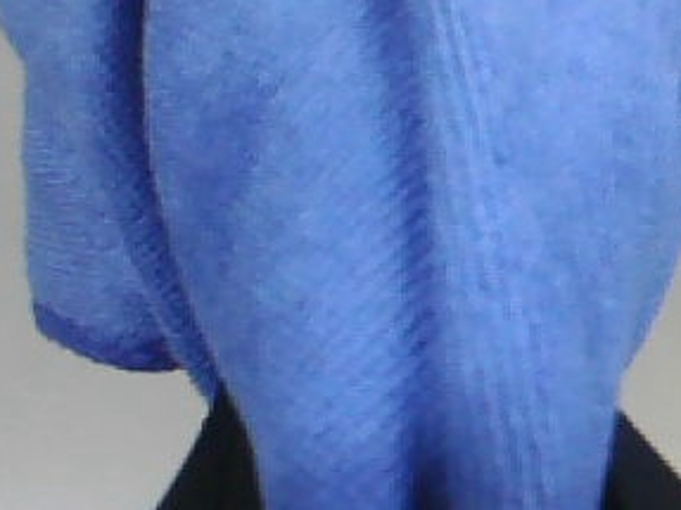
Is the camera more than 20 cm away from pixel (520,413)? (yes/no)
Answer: no
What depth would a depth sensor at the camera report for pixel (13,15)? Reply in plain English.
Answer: 12.7 cm from the camera.
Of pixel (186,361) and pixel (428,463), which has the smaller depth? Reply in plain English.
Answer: It looks like pixel (428,463) is nearer.
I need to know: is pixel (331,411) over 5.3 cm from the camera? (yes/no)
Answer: yes
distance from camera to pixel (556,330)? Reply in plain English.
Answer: 9.3 cm.
